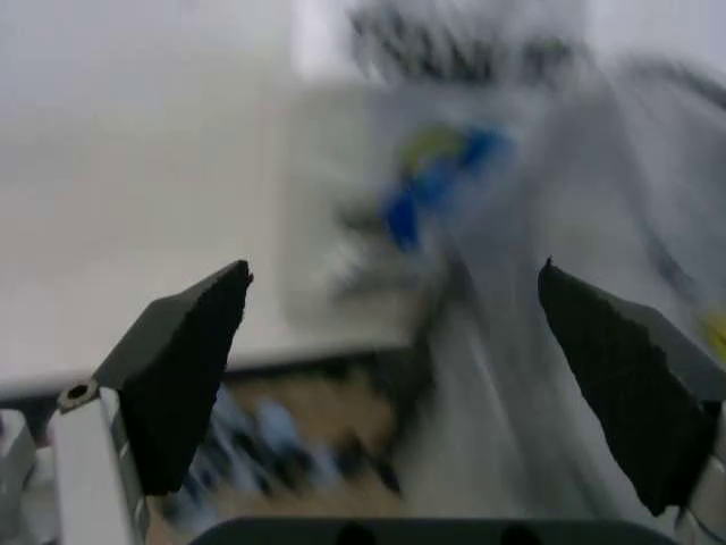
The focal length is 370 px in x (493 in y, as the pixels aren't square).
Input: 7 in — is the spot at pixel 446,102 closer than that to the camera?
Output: No
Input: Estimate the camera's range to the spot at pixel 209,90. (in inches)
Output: 12.7 in
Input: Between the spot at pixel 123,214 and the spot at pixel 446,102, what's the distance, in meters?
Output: 0.326 m
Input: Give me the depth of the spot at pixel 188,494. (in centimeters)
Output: 50.4 cm
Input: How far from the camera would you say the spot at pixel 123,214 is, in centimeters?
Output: 37.0 cm
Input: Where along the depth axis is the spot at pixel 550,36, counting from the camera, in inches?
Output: 12.7 in
